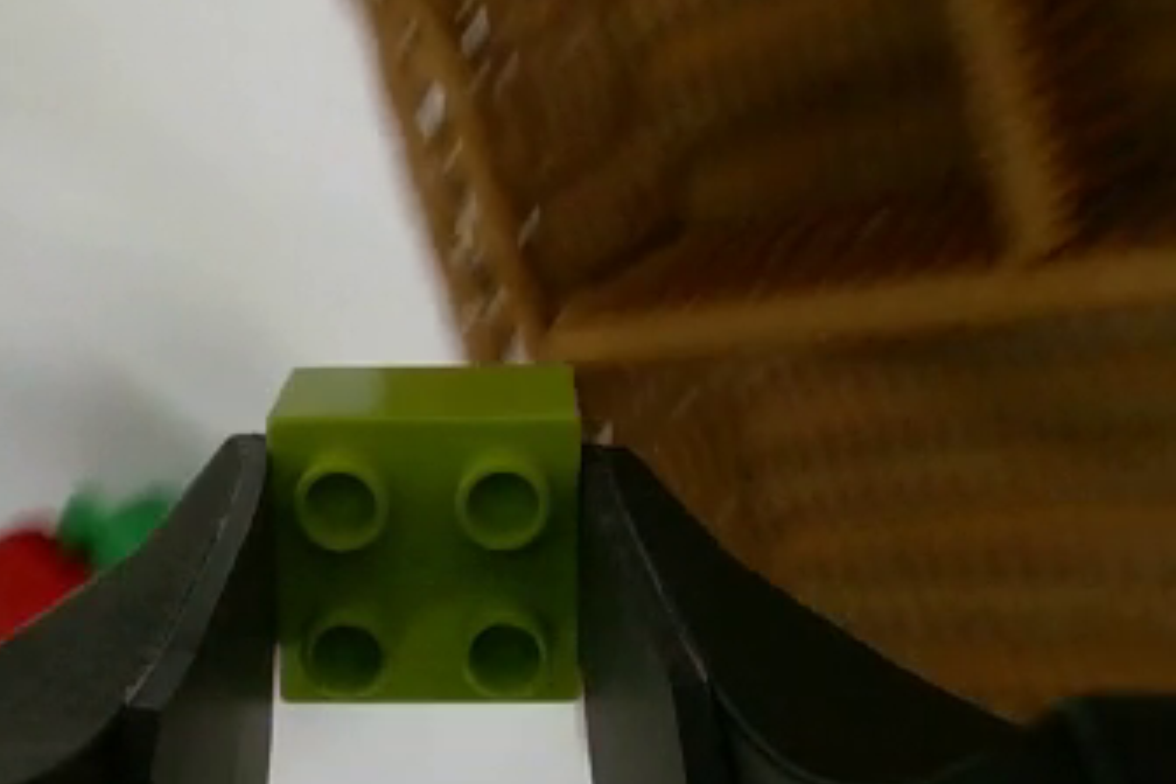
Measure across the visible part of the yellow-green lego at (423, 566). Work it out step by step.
Actual size: about 3.5 cm
Opposite edges: (423, 369), (423, 701)
Size in the image = 701 - 369 = 332 px
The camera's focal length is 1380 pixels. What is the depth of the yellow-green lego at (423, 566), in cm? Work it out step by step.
Depth = focal length * actual size / size in the image = 1380 * 3.5 / 332 = 14.5 cm
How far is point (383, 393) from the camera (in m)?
0.146
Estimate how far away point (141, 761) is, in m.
0.075
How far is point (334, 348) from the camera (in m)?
0.368
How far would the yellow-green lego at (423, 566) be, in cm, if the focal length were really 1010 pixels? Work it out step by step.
Depth = focal length * actual size / size in the image = 1010 * 3.5 / 332 = 10.6 cm
